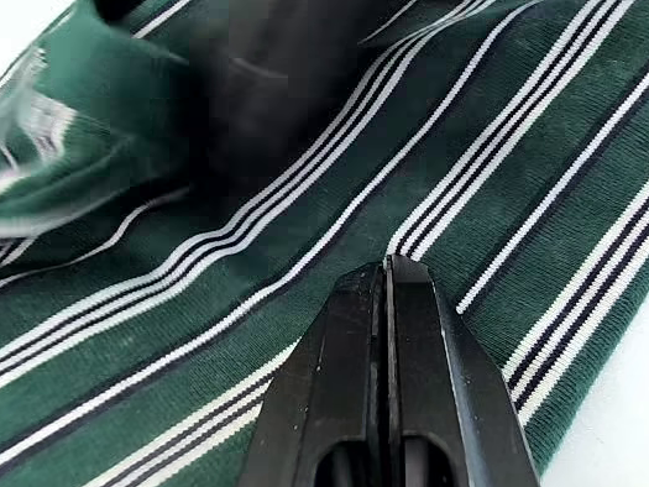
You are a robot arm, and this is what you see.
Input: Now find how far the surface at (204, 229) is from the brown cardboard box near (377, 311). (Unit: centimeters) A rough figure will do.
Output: no brown cardboard box in this image
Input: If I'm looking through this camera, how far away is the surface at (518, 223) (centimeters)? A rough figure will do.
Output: 9
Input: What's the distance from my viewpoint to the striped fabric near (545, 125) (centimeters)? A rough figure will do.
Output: 10
